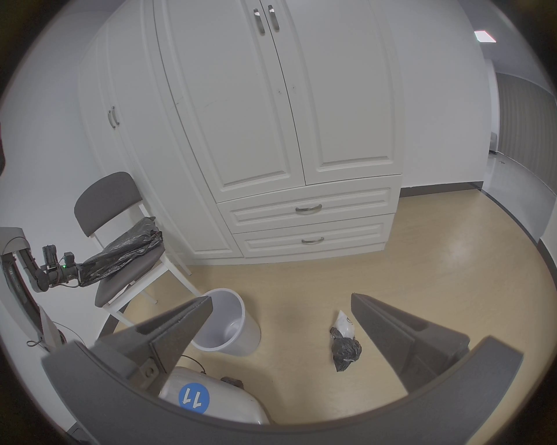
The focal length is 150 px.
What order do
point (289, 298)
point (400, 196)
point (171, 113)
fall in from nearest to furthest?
point (171, 113) < point (289, 298) < point (400, 196)

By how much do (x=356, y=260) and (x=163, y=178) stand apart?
1074mm

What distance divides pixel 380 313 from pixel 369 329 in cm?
1.6

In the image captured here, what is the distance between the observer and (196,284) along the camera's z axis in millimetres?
862

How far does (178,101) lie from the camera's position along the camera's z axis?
0.385 meters

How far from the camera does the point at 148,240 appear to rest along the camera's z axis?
452mm

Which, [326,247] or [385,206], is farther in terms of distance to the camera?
[326,247]

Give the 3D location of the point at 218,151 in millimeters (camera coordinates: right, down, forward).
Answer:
(-224, -269, 505)

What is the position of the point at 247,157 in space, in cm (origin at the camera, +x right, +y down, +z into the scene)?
(-11.1, -24.2, 51.4)

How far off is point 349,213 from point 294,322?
52.7 cm

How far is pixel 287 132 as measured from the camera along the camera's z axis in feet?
1.477

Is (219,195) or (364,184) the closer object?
(364,184)

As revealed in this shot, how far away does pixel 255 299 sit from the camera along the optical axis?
70.5cm

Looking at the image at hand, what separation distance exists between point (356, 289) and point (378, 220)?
0.336 meters

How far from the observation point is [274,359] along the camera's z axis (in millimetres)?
460

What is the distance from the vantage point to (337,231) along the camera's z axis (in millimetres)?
679

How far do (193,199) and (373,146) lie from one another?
2.568ft

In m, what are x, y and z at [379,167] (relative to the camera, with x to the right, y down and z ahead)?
(0.383, -0.211, 0.478)

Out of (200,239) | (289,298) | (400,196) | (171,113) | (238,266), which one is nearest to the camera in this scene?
(171,113)

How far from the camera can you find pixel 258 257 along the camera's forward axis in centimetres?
85.3

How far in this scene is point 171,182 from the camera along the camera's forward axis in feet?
1.953

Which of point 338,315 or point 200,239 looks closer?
point 338,315

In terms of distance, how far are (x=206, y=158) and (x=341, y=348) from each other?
2.758 ft
